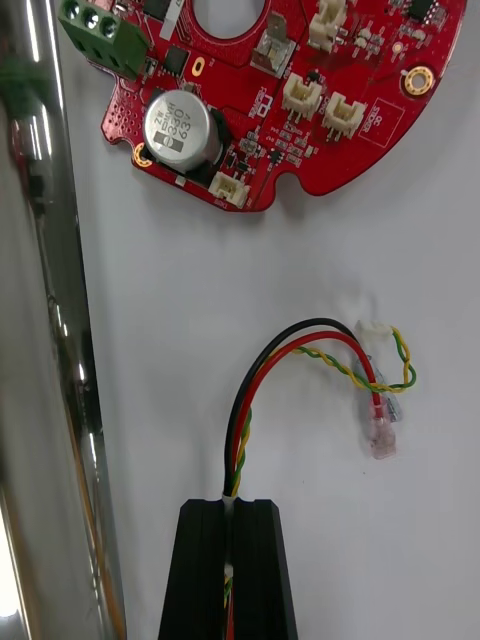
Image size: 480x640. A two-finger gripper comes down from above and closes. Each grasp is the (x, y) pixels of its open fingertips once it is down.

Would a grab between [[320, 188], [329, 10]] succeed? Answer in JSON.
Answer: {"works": false, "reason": "blocked"}

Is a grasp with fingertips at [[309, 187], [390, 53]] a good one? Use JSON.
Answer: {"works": true}

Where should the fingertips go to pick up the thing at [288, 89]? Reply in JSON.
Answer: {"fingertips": [[207, 50], [447, 165]]}

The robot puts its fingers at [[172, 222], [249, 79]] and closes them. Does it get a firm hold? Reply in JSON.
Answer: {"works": true}

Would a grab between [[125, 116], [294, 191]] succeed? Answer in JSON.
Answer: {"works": true}

